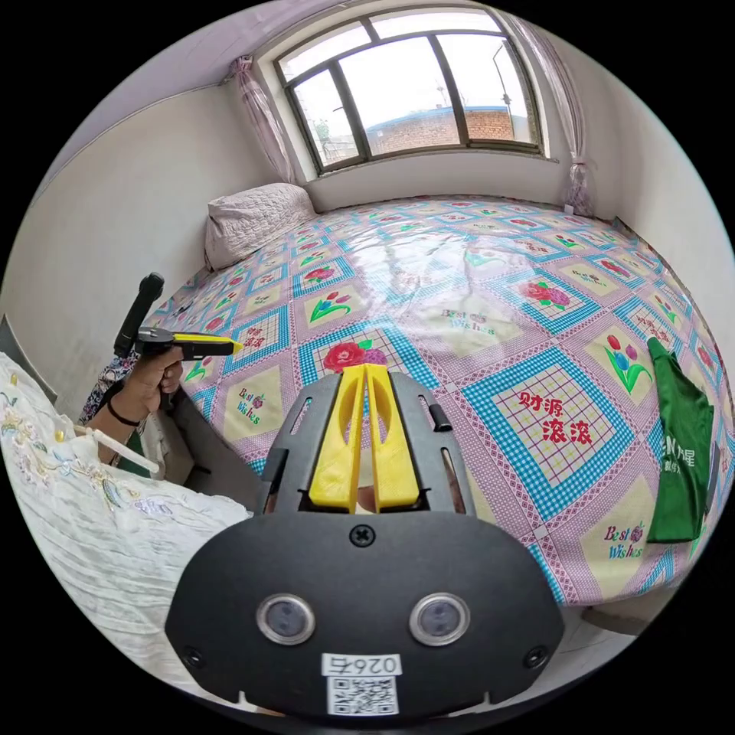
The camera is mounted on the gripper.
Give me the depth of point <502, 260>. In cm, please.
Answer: 55.9 cm
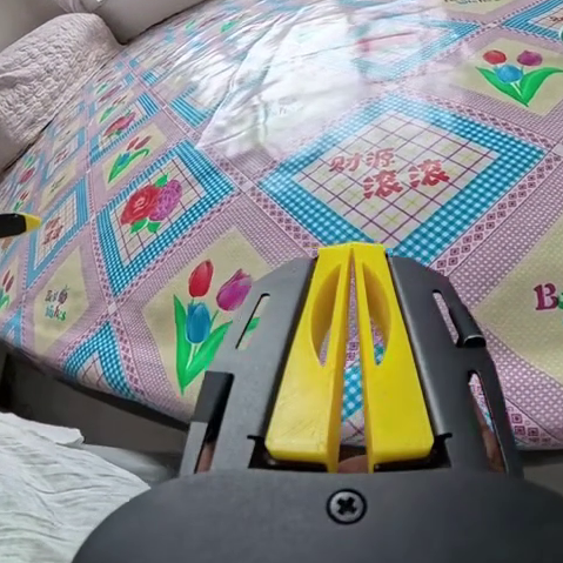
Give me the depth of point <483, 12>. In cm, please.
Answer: 42.2 cm
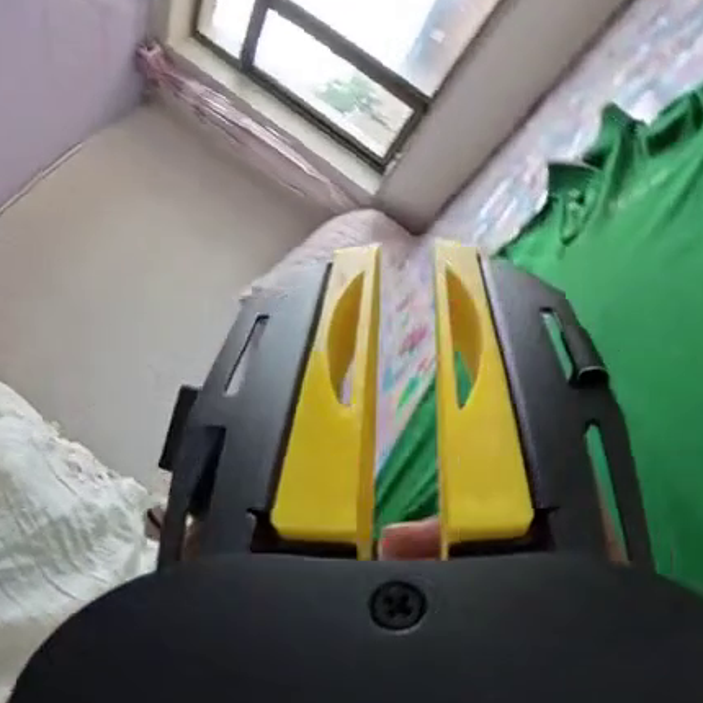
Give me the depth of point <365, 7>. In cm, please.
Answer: 194.9 cm
